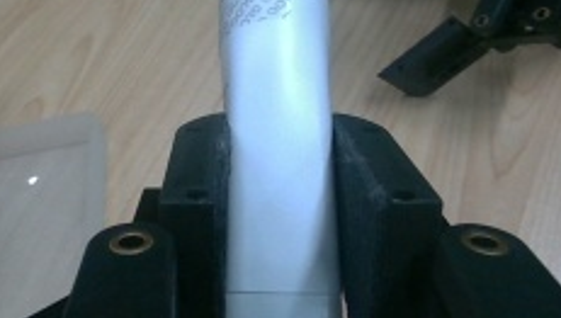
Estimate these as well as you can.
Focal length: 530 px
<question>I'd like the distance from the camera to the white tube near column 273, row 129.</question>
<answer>3.9 inches</answer>
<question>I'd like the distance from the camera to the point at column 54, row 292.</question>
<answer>8.1 inches</answer>
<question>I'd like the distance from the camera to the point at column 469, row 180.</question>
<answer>8.7 inches</answer>
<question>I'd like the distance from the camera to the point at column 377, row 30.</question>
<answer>10.8 inches</answer>
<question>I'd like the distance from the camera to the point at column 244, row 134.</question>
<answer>3.9 inches</answer>
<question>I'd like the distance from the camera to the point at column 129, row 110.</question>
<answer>10.1 inches</answer>
